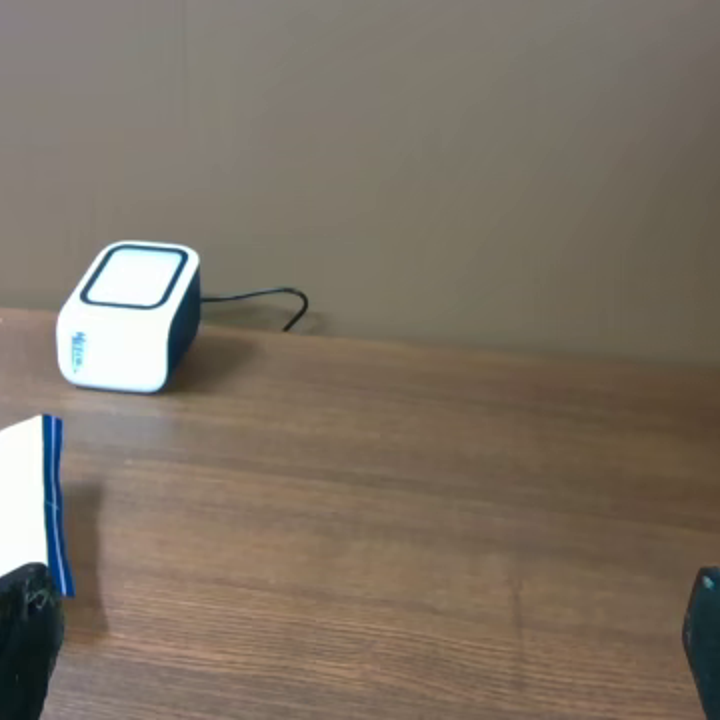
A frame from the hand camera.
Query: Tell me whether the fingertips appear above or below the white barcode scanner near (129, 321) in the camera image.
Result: below
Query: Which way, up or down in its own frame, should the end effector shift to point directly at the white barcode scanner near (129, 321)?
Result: down
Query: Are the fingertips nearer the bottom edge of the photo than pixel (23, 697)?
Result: no
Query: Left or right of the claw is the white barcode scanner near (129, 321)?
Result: left
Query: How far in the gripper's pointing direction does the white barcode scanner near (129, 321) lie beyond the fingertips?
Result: 38.7 centimetres
